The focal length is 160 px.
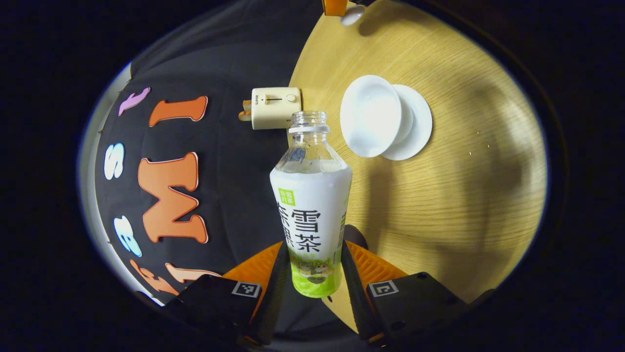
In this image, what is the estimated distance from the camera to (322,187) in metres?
0.092

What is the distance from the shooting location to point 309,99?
16.02 inches

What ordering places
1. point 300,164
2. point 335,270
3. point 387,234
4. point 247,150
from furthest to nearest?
point 247,150, point 387,234, point 335,270, point 300,164

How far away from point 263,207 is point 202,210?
0.255 m

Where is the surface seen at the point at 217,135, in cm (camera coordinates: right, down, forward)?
(-41.3, -21.2, 55.5)

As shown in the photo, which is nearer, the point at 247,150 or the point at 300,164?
the point at 300,164

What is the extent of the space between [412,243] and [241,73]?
1045 mm

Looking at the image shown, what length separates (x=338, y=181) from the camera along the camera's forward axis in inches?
3.72

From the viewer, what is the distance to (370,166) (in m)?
0.223

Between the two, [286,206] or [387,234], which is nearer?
[286,206]

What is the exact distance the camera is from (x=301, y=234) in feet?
0.341

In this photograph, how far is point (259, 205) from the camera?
0.582 m

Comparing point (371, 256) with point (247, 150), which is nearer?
point (371, 256)

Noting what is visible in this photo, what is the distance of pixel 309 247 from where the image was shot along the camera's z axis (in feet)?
0.350

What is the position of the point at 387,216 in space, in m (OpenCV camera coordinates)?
(0.105, 0.061, 0.200)

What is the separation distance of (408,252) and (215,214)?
61.0 centimetres

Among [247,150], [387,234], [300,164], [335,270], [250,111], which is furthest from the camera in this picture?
[247,150]

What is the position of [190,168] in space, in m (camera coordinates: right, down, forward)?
(-0.489, -0.047, 0.479)

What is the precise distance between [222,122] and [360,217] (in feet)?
2.251

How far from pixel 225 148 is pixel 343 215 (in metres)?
0.623

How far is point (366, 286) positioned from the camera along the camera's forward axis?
0.229ft

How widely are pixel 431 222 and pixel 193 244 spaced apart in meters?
0.718

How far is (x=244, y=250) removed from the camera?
51.6cm
